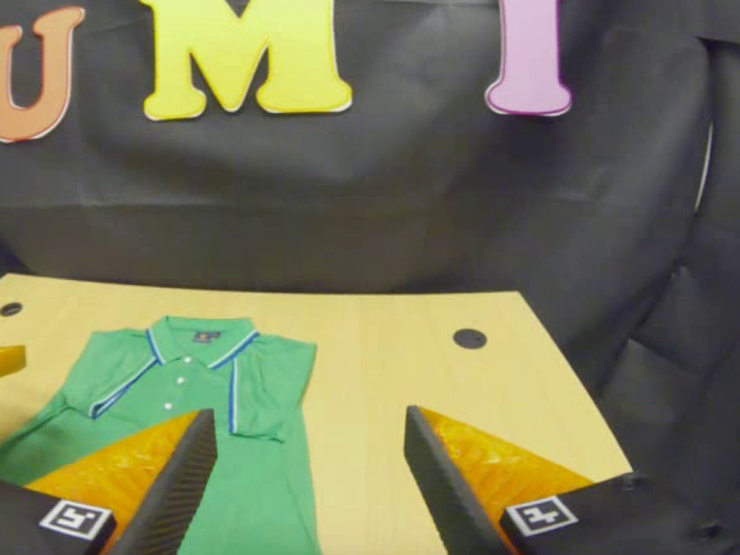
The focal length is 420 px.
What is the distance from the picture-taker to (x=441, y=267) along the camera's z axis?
0.730m

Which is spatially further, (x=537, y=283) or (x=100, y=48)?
(x=537, y=283)

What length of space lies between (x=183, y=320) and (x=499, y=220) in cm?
56.8

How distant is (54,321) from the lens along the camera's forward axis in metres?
0.586

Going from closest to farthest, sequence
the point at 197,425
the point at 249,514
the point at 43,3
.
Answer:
the point at 197,425 → the point at 249,514 → the point at 43,3

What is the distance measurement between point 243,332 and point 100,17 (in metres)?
0.682

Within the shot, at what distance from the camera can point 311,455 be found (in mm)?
417

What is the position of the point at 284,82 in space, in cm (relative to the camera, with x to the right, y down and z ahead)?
(-12.3, -33.9, 55.8)

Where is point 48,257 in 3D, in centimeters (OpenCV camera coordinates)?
(-67.3, -3.1, 67.6)

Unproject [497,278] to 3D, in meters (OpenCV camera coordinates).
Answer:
(0.239, 0.005, 0.745)

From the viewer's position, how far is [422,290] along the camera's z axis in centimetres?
75.7

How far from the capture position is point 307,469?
1.301 feet

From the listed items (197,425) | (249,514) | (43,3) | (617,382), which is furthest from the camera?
(617,382)

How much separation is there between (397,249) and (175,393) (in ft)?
1.447

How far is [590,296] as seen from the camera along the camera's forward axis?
759mm

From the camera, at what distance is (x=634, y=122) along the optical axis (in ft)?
1.899

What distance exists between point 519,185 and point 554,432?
1.442ft

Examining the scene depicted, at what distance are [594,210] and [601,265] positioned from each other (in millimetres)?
132

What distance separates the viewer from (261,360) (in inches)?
22.17

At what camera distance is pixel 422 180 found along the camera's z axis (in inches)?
25.30

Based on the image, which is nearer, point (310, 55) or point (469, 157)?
point (310, 55)

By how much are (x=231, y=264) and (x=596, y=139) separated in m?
0.700

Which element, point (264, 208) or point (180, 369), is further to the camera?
point (264, 208)
